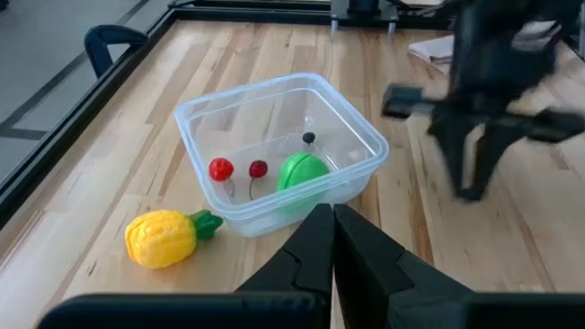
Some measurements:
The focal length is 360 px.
I need to know which is nearer the camera, the spot at pixel (505,264) or the spot at pixel (84,172).
Answer: The spot at pixel (505,264).
How do the spot at pixel (45,24) and the spot at pixel (412,249) compare, which is closer to the camera?
Answer: The spot at pixel (412,249).
distance from camera to the spot at pixel (131,131)?
Answer: ~0.454 meters.
Estimate how far from the lens the spot at pixel (41,127) is.
Answer: ~2.009 meters.
What's the distance from my viewpoint to the spot at pixel (133,17)?
Answer: ~3.144 meters.
how far is the spot at pixel (505,264) from the spot at pixel (84,172) in real life
Answer: ~0.437 meters.
